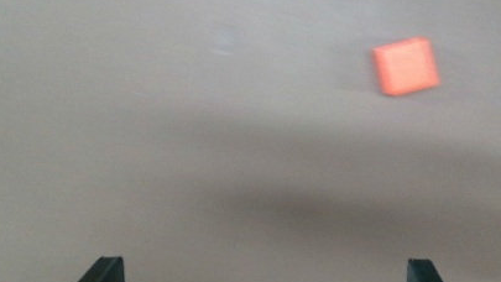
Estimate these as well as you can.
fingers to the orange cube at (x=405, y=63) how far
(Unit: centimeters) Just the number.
35.3

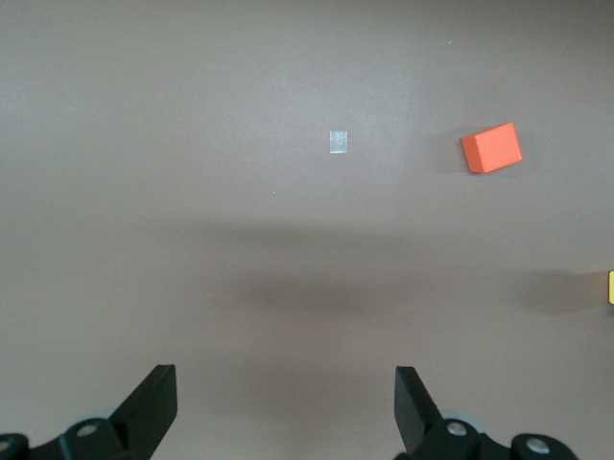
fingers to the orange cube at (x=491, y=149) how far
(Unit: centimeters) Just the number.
41.6

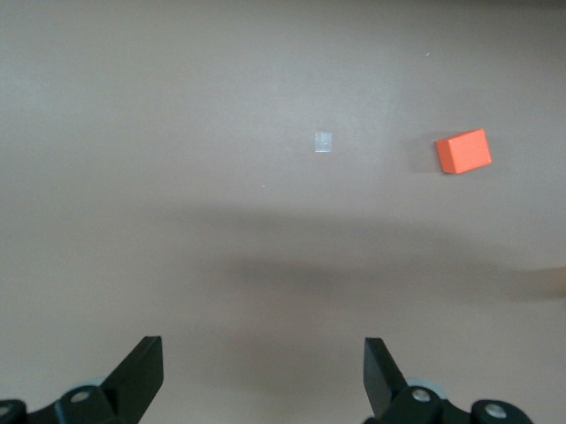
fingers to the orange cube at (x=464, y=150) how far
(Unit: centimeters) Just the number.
42.3

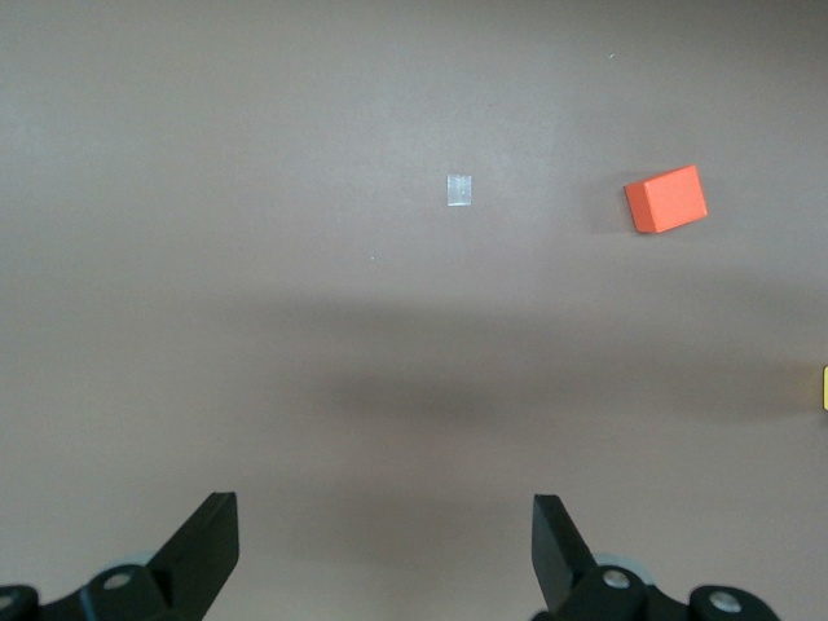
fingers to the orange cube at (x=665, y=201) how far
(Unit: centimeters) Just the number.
41.7

